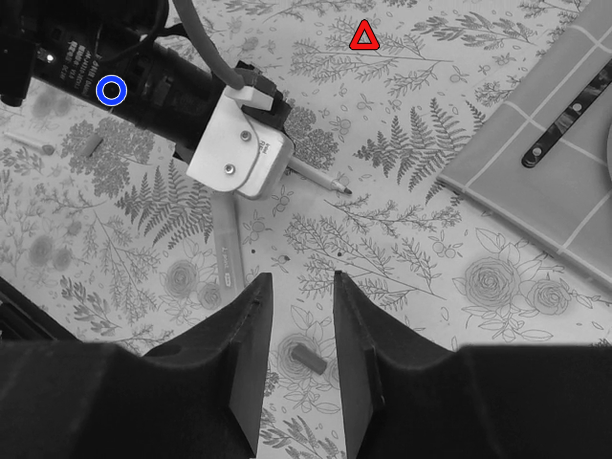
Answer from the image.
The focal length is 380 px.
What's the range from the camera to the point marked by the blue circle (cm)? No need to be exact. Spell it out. Twenty-four centimetres.
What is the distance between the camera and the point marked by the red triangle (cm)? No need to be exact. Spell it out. Thirty-nine centimetres.
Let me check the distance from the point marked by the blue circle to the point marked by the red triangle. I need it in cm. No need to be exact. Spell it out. Twenty-six centimetres.
